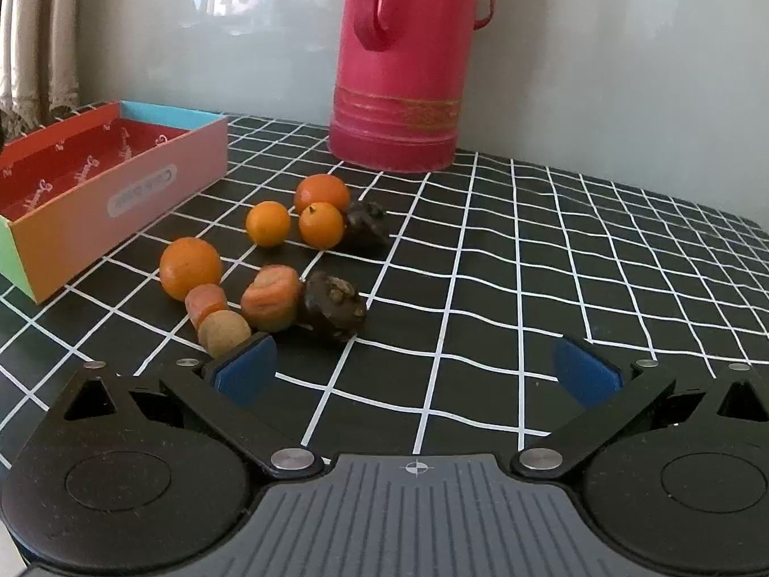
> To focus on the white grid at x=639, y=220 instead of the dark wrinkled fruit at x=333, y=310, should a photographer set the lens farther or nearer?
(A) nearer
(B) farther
(B) farther
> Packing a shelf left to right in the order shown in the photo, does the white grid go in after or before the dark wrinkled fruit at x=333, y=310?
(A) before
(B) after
(B) after
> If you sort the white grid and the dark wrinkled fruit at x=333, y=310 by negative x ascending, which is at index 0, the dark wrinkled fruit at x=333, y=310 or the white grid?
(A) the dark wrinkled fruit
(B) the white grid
(B) the white grid
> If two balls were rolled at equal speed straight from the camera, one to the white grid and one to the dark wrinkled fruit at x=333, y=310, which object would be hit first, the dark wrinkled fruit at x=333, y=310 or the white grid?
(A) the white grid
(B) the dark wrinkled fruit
(B) the dark wrinkled fruit
